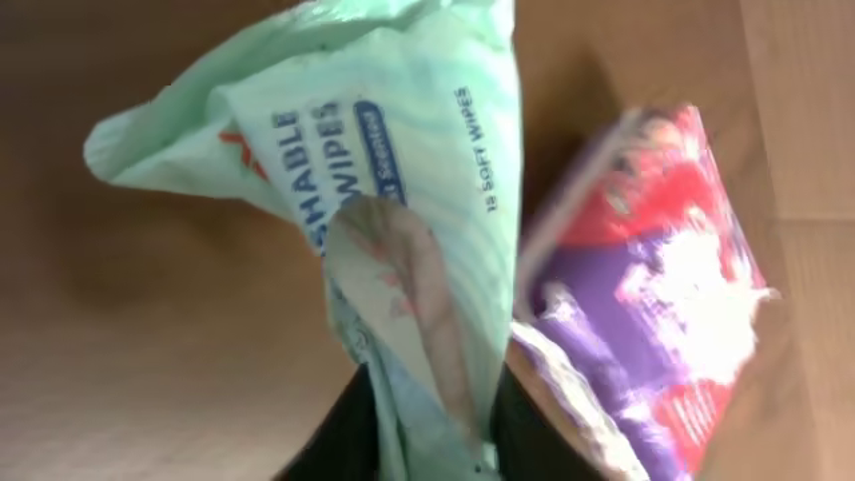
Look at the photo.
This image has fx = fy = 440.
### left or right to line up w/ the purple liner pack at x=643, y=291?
Right.

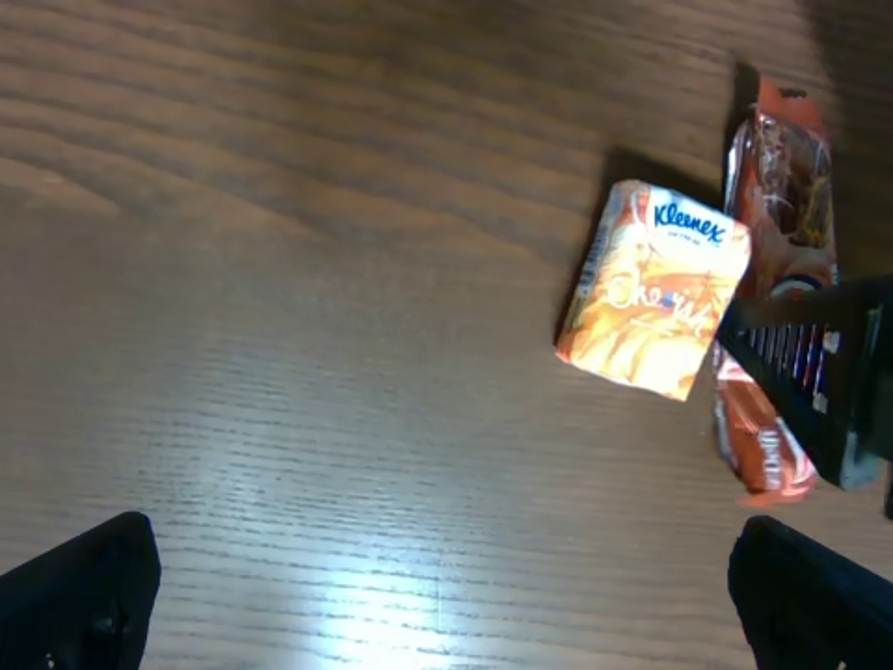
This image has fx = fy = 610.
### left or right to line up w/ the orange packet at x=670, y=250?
Right.

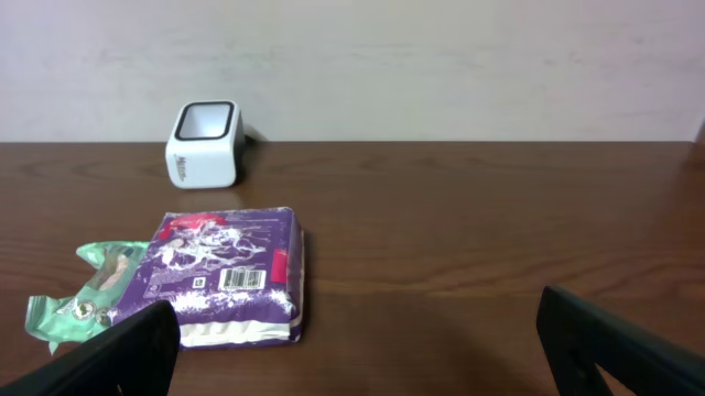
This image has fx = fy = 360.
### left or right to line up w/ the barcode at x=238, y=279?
Left.

